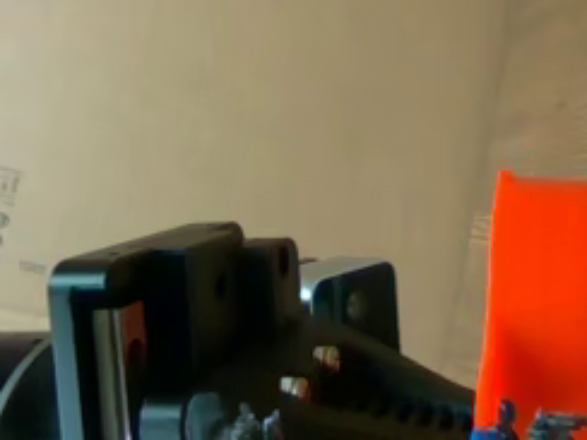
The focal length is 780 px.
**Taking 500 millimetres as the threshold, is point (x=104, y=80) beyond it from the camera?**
Yes.

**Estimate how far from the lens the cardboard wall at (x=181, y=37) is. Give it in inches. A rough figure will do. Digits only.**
36

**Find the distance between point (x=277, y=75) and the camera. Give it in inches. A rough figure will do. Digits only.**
36

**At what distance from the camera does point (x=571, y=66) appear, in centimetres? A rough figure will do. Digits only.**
76

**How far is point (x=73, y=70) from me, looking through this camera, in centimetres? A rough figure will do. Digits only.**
89

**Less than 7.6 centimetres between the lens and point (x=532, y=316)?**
No.

